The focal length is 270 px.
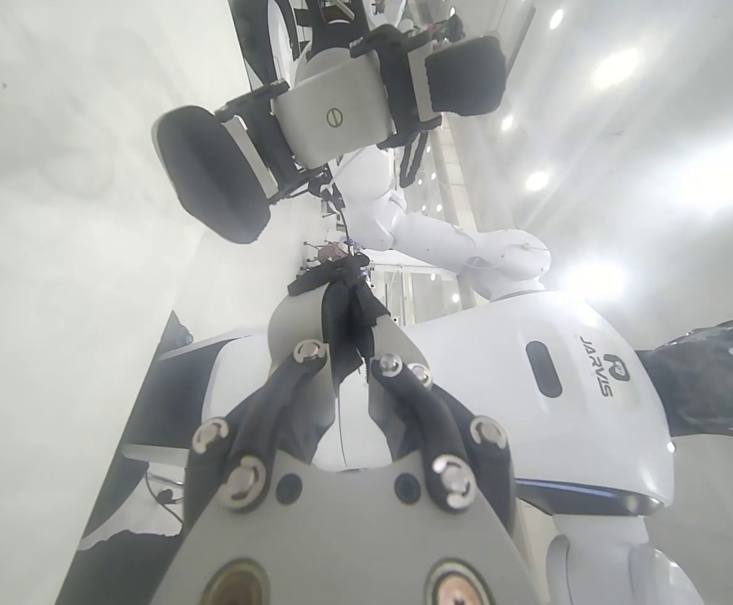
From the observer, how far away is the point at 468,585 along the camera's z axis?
1.89 inches

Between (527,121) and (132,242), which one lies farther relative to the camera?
(527,121)

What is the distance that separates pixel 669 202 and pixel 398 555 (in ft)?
14.89

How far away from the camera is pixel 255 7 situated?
5.330 feet

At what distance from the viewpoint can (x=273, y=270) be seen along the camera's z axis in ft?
9.59

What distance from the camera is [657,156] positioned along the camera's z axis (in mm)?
3082

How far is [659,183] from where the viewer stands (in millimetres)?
3093

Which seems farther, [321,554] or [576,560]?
[576,560]

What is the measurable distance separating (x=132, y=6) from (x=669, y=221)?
14.756 feet

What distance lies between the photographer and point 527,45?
14.605ft

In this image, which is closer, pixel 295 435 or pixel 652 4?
pixel 295 435

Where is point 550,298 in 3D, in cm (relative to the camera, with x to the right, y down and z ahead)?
(27.1, -0.8, 41.9)

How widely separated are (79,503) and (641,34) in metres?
5.37

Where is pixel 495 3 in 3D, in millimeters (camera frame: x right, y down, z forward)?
(2148, -5031, 4508)

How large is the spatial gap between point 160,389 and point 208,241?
4.646 ft

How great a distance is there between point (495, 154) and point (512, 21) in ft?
6.49

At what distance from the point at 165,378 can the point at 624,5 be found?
561.5 cm

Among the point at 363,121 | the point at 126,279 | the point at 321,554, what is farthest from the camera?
the point at 126,279

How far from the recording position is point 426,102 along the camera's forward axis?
0.447 ft

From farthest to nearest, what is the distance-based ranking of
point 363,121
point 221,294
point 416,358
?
point 221,294 > point 363,121 > point 416,358

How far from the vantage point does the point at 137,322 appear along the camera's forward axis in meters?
0.28

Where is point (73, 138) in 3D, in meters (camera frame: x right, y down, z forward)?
(-0.242, -0.135, 0.211)

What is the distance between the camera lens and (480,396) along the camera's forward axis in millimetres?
371
